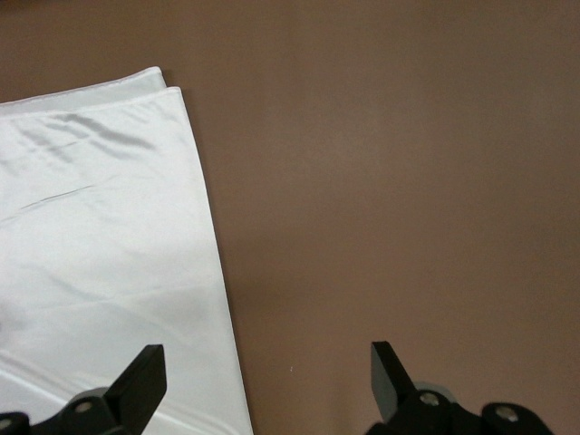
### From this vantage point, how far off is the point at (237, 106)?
approx. 60.0 centimeters

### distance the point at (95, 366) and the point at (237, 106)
approx. 53.5 centimeters

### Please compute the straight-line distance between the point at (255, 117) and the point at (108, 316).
approx. 44.2 centimeters

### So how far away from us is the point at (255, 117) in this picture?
approx. 60.3 centimeters

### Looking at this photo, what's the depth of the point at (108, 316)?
approx. 62.7 centimeters

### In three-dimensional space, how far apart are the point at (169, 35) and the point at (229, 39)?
approx. 10.2 centimeters

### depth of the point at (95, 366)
approx. 63.5 centimeters

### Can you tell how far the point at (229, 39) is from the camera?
approx. 58.8 centimeters

